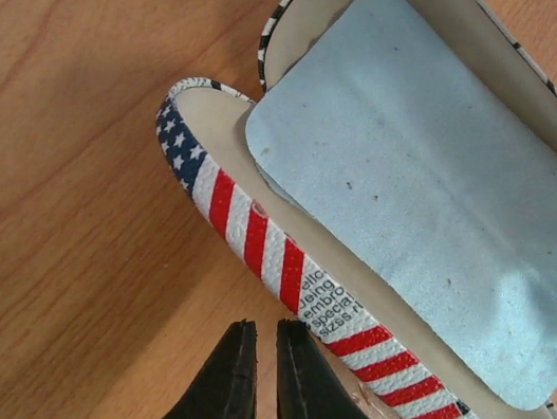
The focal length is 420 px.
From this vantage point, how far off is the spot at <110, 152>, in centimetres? 11.9 cm
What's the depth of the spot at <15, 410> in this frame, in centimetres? 10.8 cm
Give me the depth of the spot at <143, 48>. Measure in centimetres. 12.4 cm
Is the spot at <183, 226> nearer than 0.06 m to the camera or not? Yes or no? No
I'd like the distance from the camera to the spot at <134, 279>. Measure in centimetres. 11.9 cm
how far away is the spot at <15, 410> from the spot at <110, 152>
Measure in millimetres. 74 mm
